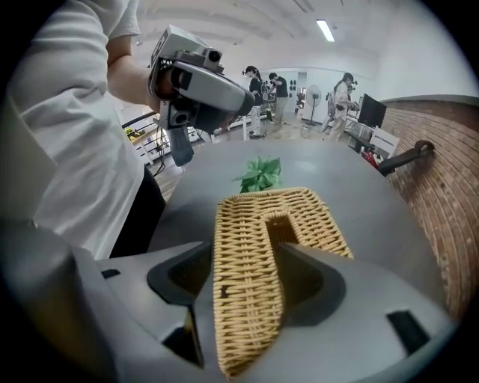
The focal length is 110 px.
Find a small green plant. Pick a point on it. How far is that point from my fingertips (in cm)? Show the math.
Where the fingertips would meet: at (235, 241), depth: about 10.7 cm
Small green plant: at (260, 173), depth: about 20.8 cm
Ahead = object depth - fingertip depth = 20.8 - 10.7 = 10.1 cm
Right of the fingertips: about 4.2 cm
Down from the fingertips: about -8.1 cm
Straight-line distance = sqrt(ahead^2 + right^2 + down^2) = sqrt(10.1^2 + 4.2^2 + (-8.1)^2) = 13.6 cm
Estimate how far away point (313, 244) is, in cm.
9.5
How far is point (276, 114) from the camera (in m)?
3.21
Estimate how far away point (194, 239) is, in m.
0.20
